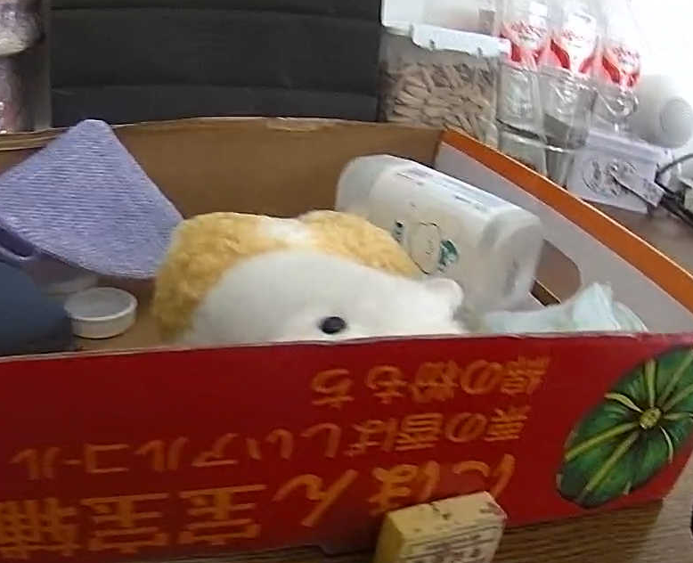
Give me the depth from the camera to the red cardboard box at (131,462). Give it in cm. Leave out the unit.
13.1
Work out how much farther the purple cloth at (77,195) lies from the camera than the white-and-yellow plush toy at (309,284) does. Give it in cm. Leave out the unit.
11.3
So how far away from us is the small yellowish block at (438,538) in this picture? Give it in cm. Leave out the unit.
15.8
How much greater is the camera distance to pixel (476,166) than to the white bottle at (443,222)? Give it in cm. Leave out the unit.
8.1
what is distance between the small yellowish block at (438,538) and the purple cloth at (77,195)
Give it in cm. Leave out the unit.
22.5
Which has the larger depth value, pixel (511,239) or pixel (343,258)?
pixel (511,239)
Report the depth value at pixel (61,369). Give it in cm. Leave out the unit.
11.6
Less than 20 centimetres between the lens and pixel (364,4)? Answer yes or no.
No
